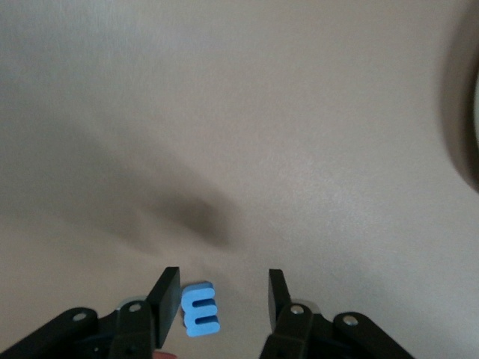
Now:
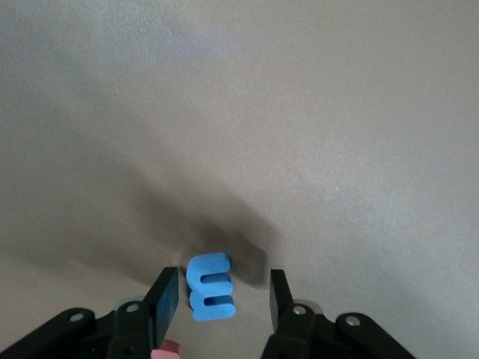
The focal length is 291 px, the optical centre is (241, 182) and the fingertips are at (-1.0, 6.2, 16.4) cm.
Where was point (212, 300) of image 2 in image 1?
[201, 320]
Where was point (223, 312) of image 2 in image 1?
[210, 328]
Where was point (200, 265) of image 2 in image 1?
[191, 294]
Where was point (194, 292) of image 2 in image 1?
[187, 314]
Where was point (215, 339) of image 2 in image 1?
[205, 351]
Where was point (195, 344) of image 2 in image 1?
[189, 355]
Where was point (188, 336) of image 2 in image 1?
[183, 349]
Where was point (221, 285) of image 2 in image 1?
[208, 308]
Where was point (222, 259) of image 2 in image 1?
[208, 288]
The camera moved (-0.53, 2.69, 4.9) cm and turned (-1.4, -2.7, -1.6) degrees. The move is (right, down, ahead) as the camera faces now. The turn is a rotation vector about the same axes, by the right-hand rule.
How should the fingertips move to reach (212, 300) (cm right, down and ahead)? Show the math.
Match in image 1: (201, 320)
Lens distortion: small
Corrected for the turn = (201, 320) rotated by (1.4, 2.7, 1.6) degrees = (212, 310)
Shift in y = 310 - 300 = 10 px
Pixels from centre = 310 - 182 = 128 px
Depth = (focal length * move down - pixels from centre * move ahead) / shift = (291 * 2.69 - 128 * 4.9) / 10 = (782.79 - 627.2) / 10 = 155.59 / 10 = 15.6 cm
Right of the camera = (x - centre x) * depth / focal length = (212 - 241) * 15.6 / 291 = -1.6 cm
Down from the camera = (y - centre y) * depth / focal length = (300 - 182) * 15.6 / 291 = 6.3 cm
Offset = (right, down, depth) - fingertips = (-1.6, 6.3, 15.6) - (-1.0, 6.2, 16.4) = (-0.6, 0.1, -0.8) cm
Between the fingers? yes
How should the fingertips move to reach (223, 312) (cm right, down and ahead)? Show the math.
Match in image 1: (210, 328)
Lens distortion: small
Corrected for the turn = (210, 328) rotated by (1.4, 2.7, 1.6) degrees = (220, 318)
Shift in y = 318 - 312 = 6 px, too small to triangulate
Estimated depth ~ 15.8 cm
Right of the camera = (x - centre x) * depth / focal length = (223 - 241) * 15.8 / 291 = -1.0 cm
Down from the camera = (y - centre y) * depth / focal length = (312 - 182) * 15.8 / 291 = 7.1 cm
Offset = (right, down, depth) - fingertips = (-1.0, 7.1, 15.8) - (-1.0, 6.2, 16.4) = (0.0, 0.9, -0.6) cm
Between the fingers? yes
